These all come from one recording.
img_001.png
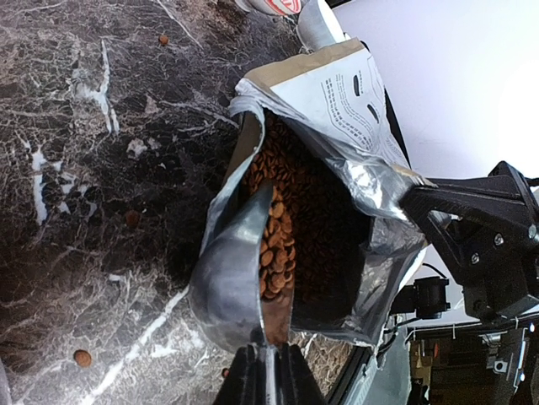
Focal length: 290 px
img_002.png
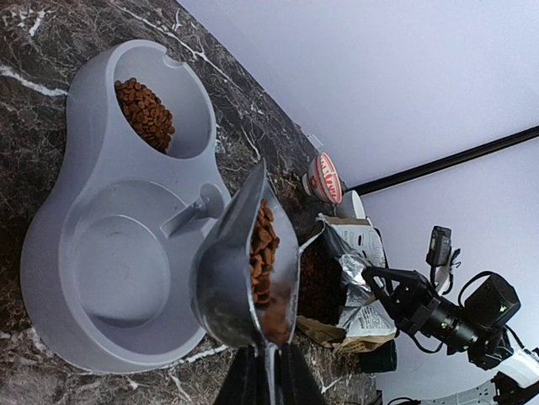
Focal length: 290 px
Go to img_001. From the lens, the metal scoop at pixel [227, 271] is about 101 millimetres away.
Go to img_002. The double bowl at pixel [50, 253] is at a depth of 132 millimetres.
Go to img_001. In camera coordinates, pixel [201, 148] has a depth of 223 millimetres.
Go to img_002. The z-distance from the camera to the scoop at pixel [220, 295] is 95 millimetres.
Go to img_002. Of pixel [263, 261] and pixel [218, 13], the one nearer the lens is pixel [263, 261].
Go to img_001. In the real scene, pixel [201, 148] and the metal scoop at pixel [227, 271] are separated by 143 millimetres, point to point.
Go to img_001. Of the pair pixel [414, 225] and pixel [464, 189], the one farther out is pixel [414, 225].
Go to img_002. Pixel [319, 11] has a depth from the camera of 457 millimetres.
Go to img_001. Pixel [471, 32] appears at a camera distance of 511 millimetres.
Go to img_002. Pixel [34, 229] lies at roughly 148 millimetres from the camera.
